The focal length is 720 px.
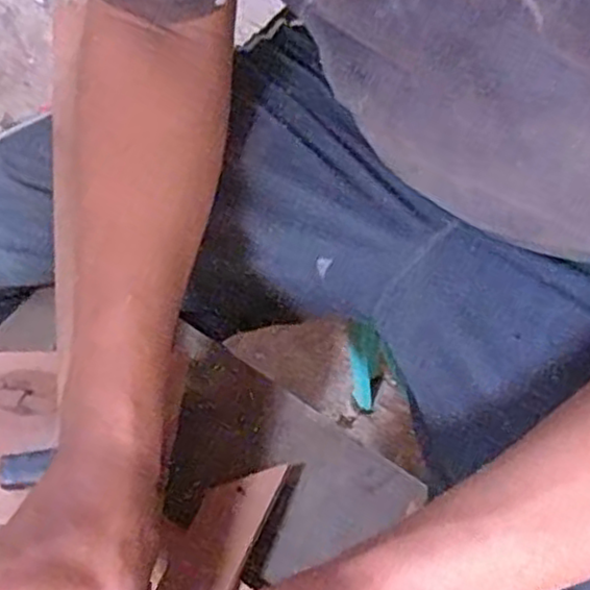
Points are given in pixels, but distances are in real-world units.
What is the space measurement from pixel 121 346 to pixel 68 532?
0.295ft

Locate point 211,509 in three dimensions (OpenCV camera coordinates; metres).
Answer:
(-0.049, 0.125, 0.424)

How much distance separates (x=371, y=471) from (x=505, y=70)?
0.262m

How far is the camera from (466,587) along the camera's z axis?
0.306 m

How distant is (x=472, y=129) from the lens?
0.305m

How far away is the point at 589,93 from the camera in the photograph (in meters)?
0.278

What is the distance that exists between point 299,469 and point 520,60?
0.278 metres

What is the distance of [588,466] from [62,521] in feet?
0.755

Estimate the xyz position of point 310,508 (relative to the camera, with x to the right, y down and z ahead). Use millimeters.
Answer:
(10, 132, 448)

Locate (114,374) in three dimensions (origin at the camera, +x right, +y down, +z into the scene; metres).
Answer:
(-0.090, 0.039, 0.362)

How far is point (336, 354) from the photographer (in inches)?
39.42

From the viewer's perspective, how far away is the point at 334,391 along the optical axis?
0.980m

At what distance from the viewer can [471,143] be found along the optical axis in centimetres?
30.9

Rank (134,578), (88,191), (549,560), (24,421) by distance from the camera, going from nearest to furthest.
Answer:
(549,560) → (134,578) → (88,191) → (24,421)

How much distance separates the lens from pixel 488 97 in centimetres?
29.5

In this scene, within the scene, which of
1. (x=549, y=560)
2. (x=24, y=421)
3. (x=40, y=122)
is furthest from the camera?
(x=40, y=122)

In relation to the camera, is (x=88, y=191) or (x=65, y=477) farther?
(x=88, y=191)

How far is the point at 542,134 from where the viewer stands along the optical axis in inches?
11.49

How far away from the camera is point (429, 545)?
31.3 centimetres

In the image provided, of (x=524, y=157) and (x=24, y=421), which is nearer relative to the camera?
(x=524, y=157)

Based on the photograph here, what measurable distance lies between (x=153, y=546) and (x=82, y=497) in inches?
1.78

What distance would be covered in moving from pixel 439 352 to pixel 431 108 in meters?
0.149

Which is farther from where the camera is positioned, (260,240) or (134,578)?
(260,240)
